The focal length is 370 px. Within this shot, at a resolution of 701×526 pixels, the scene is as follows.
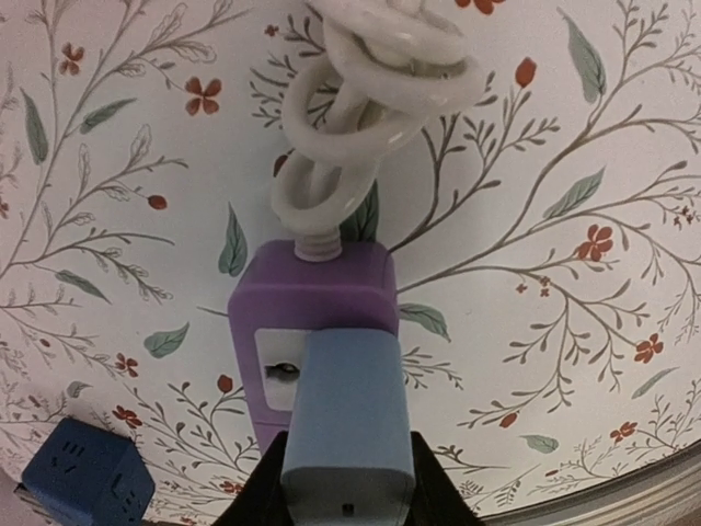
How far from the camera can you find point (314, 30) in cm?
9.7

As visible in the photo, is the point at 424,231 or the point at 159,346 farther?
the point at 159,346

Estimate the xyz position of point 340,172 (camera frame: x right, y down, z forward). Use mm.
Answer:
(-2, -23, 98)

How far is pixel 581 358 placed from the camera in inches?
5.44

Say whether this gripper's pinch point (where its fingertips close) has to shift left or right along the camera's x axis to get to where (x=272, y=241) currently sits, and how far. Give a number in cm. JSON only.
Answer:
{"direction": "left", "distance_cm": 2.5}

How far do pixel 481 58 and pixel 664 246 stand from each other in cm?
10.6

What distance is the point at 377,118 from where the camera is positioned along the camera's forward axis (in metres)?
0.089

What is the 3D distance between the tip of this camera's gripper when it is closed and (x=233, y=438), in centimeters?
10.8

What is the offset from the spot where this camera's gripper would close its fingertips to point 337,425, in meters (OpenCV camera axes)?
(-0.002, -0.018, -0.022)

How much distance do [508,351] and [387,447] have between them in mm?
92

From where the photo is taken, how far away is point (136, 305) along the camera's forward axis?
14.2 centimetres

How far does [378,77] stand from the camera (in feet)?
0.222

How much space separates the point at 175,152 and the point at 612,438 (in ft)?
0.850

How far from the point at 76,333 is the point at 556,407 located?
0.242 meters

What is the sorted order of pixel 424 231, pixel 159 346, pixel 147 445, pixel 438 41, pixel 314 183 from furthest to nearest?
pixel 147 445, pixel 159 346, pixel 424 231, pixel 314 183, pixel 438 41

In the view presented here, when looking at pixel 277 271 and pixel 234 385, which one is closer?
pixel 277 271

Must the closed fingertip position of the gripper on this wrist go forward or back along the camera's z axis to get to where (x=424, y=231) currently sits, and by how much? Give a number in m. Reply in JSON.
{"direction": "forward", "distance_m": 0.028}

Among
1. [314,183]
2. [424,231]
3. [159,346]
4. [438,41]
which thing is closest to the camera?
[438,41]

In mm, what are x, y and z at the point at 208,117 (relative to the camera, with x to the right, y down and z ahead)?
(-45, -45, 110)

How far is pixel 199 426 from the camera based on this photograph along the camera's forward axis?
0.171 metres

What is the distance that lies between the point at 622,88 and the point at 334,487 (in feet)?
0.471

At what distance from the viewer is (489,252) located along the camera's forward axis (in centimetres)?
12.2

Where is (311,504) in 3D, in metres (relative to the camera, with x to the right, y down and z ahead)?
(-0.007, 0.051, 0.066)

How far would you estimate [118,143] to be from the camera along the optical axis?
0.114 m

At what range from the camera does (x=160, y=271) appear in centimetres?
13.4

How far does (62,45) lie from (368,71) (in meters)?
0.126
